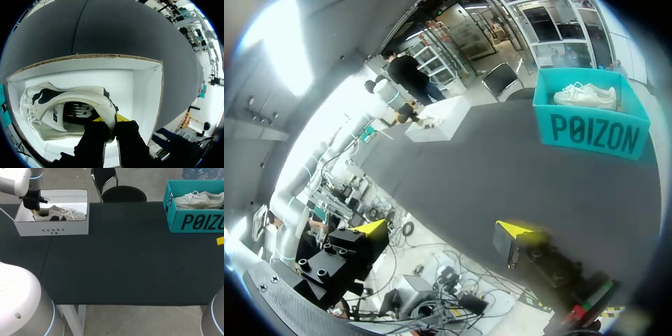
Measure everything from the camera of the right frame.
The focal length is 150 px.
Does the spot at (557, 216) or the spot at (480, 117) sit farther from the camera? The spot at (480, 117)
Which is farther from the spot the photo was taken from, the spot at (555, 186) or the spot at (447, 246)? The spot at (447, 246)
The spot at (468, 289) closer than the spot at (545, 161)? No
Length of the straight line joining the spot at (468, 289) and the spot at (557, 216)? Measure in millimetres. 905 mm
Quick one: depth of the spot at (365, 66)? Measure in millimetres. 3597 mm
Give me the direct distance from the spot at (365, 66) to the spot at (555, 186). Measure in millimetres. 5668 mm
